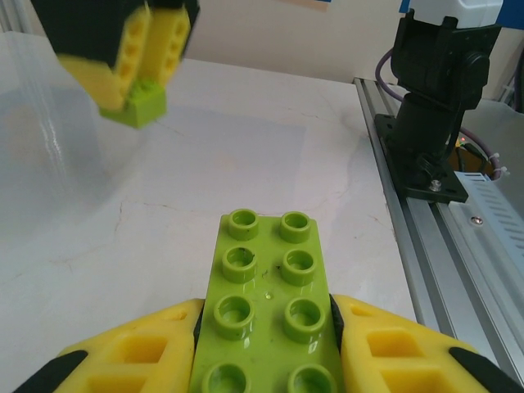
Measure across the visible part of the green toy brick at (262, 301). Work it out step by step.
Physical size: about 3.1 cm
Edges: (205, 301), (329, 301)
Size in pixels = 329 - 205 = 124 px
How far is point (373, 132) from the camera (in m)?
0.441
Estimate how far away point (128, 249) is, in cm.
22.7
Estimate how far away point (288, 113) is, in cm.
46.2
